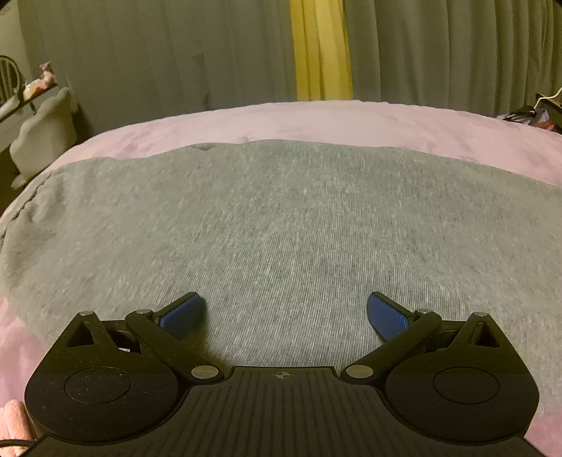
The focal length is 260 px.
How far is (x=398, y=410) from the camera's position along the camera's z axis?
1.75 inches

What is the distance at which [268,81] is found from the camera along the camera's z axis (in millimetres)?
976

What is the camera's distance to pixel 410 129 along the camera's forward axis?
0.320 metres

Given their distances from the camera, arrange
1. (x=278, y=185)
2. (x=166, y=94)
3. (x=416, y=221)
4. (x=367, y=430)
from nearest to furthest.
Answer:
(x=367, y=430) < (x=416, y=221) < (x=278, y=185) < (x=166, y=94)

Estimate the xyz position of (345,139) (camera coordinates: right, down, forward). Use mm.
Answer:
(76, -110, 299)

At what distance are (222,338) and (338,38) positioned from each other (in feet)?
3.589

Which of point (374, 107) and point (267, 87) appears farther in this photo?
point (267, 87)

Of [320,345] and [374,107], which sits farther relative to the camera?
[374,107]

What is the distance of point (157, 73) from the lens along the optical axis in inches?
37.15

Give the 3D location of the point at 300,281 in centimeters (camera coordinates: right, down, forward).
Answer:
(1.1, 3.1, 15.9)

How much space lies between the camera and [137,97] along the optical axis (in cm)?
102.4

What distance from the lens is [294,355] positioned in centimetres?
12.7

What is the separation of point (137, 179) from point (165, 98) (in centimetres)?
105.1

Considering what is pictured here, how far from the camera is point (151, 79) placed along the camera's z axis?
3.157ft

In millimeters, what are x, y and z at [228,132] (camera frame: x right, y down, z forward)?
(-79, -142, 354)

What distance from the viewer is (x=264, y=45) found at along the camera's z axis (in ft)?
2.835

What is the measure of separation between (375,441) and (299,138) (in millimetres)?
315

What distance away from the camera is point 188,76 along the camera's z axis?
3.161 ft

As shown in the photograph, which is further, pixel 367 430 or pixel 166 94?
pixel 166 94

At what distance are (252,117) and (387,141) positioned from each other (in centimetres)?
21.3

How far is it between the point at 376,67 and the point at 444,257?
103.8 centimetres

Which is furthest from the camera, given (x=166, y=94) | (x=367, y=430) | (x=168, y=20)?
(x=166, y=94)

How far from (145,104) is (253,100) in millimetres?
551
